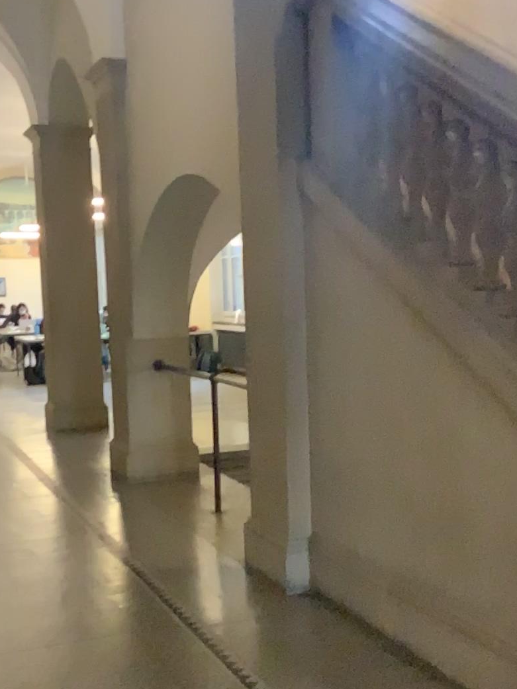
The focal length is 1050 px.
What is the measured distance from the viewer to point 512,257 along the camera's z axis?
3.74 m

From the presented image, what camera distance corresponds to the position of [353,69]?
15.6ft

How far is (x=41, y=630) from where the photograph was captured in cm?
474

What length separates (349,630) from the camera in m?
4.70

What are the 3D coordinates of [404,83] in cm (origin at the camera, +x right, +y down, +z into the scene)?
(61, -108, 442)

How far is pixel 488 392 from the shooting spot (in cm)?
367

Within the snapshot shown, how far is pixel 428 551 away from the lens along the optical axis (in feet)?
13.6

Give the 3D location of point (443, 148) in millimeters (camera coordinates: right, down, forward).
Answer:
(727, -768, 4144)

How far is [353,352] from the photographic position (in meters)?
4.74

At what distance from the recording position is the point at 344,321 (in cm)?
483

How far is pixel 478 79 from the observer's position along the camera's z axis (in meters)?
3.80
